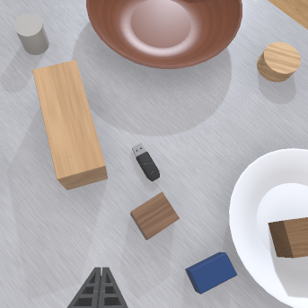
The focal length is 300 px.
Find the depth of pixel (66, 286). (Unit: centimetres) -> About 30.2 centimetres
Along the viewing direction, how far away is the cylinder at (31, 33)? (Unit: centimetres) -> About 33.8 centimetres
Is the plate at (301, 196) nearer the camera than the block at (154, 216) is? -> No
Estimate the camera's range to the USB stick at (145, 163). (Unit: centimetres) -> About 33.8 centimetres
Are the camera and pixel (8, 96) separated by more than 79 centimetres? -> No
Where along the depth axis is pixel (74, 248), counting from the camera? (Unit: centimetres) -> About 31.3 centimetres
